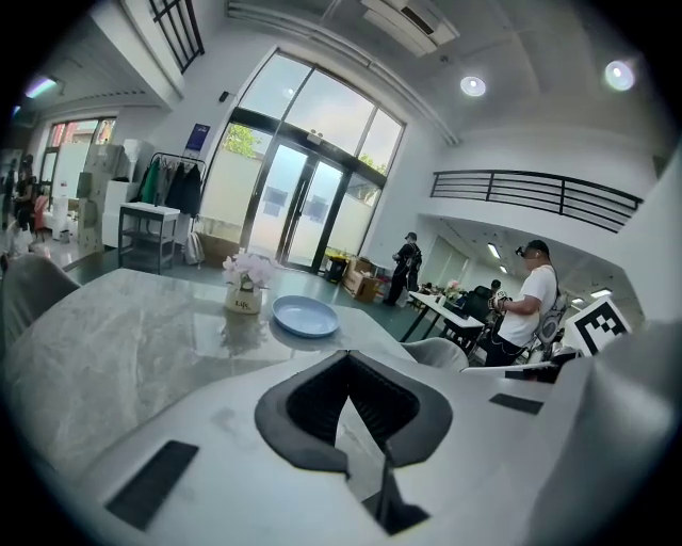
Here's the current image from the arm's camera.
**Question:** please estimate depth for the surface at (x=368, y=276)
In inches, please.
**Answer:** 121.5

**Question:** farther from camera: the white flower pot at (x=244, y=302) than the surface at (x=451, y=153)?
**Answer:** No.

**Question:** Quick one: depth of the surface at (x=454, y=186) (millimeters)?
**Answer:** 3177

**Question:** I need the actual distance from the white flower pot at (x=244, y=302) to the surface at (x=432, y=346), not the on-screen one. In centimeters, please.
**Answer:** 82.1

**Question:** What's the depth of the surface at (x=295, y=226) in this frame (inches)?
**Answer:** 119.7

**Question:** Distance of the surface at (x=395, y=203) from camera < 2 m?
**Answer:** No.

